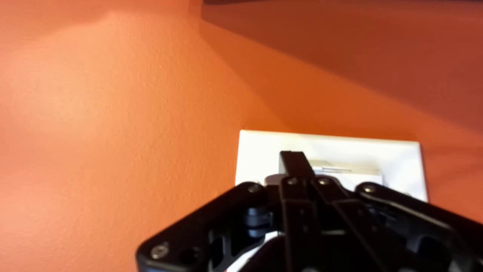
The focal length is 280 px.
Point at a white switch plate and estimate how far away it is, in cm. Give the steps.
Location: (388, 156)
Opposite edges: (237, 155), (423, 171)
Size in pixels = √((423 − 237)² + (171 − 155)²) = 187 px
Real size ≈ 12.2 cm
Distance = focal length × real size ÷ size in pixels = 280 × 12.2 ÷ 187 = 18.3 cm
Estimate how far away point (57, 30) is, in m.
0.23
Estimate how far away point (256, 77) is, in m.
0.21
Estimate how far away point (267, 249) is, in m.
0.09
